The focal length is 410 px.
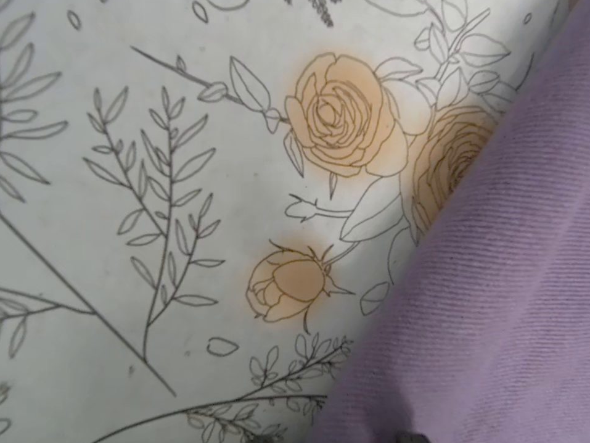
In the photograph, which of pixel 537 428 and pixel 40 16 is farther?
pixel 537 428

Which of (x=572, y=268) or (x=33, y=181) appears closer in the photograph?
(x=33, y=181)

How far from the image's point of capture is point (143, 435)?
0.093m

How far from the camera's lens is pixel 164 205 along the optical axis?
0.288ft

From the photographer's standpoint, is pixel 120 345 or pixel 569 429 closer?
pixel 120 345

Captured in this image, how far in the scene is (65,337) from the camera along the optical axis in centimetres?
8.5

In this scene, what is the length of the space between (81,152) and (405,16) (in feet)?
0.255

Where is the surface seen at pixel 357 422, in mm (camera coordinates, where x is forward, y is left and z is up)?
(93, -14, -42)

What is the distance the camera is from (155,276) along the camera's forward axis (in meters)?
0.089

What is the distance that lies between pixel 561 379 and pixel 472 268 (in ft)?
0.156

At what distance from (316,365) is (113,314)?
0.048 m

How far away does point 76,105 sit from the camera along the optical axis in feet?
0.264

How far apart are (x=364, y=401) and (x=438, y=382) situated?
18 millimetres

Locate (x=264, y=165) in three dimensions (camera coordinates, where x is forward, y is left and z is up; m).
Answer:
(0.093, 0.006, 0.012)

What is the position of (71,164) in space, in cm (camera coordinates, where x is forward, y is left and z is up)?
(8.1, 4.2, 1.0)

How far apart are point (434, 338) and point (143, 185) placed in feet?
0.231

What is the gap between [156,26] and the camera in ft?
0.271

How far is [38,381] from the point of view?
0.278ft

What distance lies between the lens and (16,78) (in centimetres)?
7.7

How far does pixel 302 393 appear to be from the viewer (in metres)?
0.105

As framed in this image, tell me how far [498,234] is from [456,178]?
0.022 m
